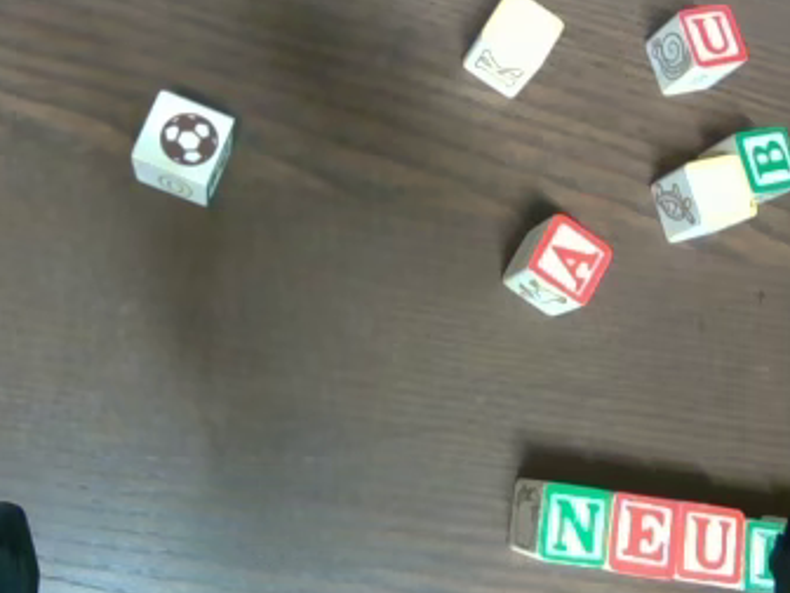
6 cm: is the J-marked block seen at (504, 57) wider than that? Yes or no? -> no
What's the distance from my viewpoint to the J-marked block seen at (504, 57)? -> ~33.9 cm
